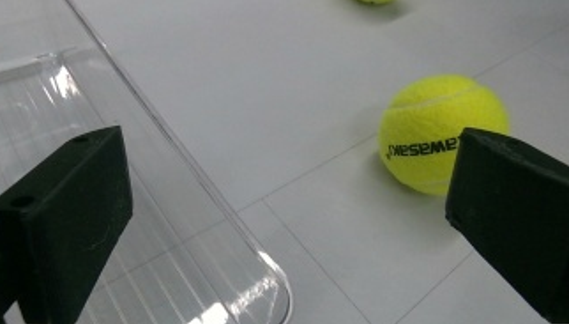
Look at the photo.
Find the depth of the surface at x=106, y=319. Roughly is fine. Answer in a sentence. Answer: The estimated depth of the surface at x=106, y=319 from the camera is 0.16 m.
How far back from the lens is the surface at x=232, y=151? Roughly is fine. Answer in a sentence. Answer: The z-distance from the camera to the surface at x=232, y=151 is 0.23 m.
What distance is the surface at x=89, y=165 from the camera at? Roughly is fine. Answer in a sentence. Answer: The depth of the surface at x=89, y=165 is 0.08 m.
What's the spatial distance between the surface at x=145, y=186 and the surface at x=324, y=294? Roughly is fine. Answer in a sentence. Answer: The distance separating the surface at x=145, y=186 and the surface at x=324, y=294 is roughly 0.11 m.
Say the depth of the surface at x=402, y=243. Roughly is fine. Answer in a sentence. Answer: The surface at x=402, y=243 sits 0.21 m from the camera.
